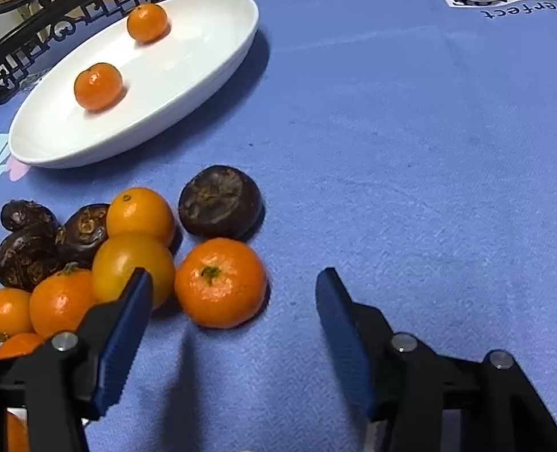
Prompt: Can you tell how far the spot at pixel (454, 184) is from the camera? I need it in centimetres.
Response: 15.7

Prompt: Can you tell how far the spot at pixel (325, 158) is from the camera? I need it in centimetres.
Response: 18.7

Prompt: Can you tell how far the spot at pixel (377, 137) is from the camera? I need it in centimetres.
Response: 18.6

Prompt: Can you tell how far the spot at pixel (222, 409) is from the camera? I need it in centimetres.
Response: 12.9

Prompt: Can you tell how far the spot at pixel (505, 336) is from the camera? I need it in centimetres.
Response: 11.3

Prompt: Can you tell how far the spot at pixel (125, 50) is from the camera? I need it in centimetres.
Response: 32.9

